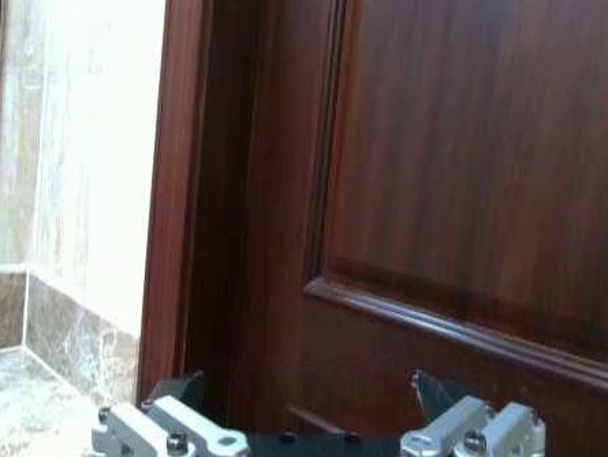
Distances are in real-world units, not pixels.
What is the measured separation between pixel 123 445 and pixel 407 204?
0.43 meters

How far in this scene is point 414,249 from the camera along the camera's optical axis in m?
0.53

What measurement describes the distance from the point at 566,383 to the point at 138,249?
557 mm

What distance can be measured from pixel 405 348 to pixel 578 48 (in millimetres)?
290

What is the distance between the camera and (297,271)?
618mm

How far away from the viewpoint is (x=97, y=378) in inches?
27.04

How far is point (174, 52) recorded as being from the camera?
591 millimetres

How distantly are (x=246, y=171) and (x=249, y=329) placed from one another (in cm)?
17.5

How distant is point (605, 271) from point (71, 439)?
661 mm

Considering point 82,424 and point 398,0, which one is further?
point 82,424

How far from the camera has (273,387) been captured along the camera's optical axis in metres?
0.64

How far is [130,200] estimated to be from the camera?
68.1cm

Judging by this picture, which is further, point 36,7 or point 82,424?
point 36,7

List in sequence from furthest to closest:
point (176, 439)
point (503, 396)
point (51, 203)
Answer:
point (51, 203) > point (503, 396) > point (176, 439)

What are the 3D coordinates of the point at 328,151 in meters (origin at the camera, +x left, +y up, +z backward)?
(-0.033, 0.077, -0.595)

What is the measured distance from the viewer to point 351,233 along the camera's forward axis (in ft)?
1.88

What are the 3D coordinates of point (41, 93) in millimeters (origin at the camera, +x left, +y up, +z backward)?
(502, 194, -840)

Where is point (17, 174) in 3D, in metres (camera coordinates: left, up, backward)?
(0.536, 0.076, -0.816)

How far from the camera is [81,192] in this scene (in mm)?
761

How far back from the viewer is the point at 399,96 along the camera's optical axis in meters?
0.54

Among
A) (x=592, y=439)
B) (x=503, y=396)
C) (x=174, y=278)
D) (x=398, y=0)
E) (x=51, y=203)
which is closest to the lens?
(x=592, y=439)

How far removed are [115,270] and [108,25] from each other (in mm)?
308

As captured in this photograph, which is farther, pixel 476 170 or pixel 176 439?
pixel 476 170
